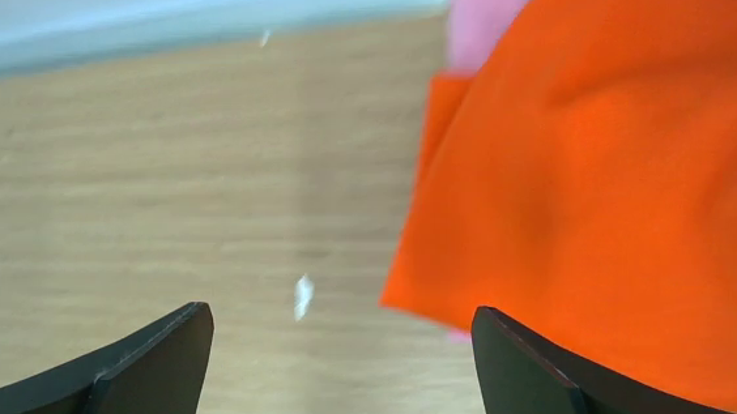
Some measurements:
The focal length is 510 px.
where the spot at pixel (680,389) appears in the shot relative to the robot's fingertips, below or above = Below.
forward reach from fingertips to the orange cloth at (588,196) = 10 centimeters.
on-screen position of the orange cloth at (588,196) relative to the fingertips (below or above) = Above.
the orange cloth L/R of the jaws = Right.
